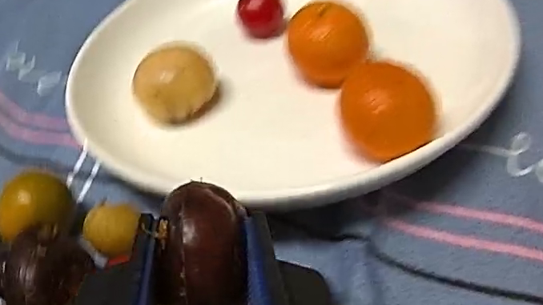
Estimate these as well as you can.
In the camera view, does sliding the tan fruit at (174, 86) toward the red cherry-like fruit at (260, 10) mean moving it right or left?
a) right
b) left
a
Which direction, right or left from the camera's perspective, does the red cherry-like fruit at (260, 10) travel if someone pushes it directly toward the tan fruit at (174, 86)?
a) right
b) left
b
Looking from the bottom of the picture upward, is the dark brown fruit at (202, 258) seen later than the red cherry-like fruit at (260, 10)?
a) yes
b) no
b
